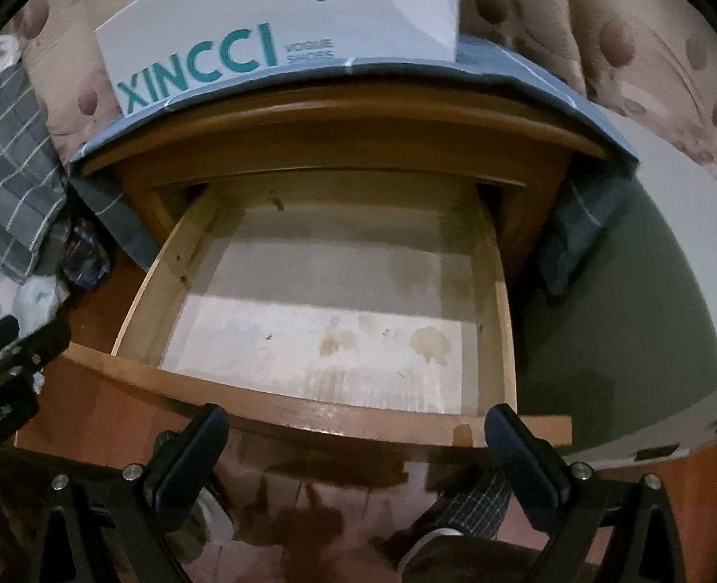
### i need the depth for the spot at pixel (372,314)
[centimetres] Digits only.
31.5

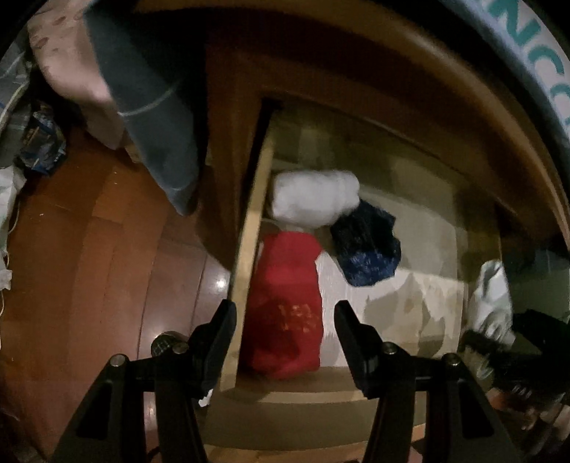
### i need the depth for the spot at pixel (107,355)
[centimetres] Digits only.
34.6

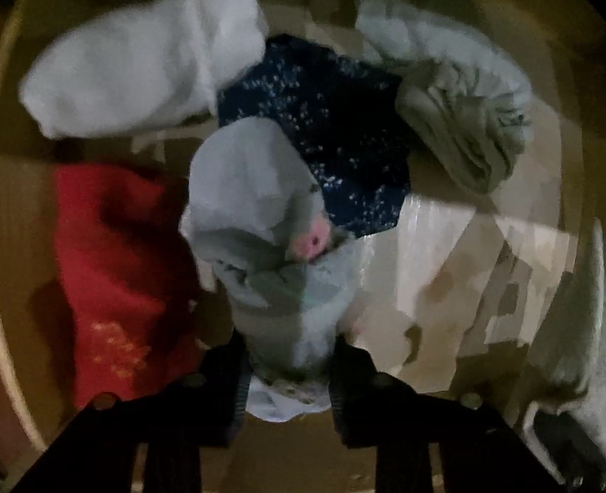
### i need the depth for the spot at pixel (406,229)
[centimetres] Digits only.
16.0

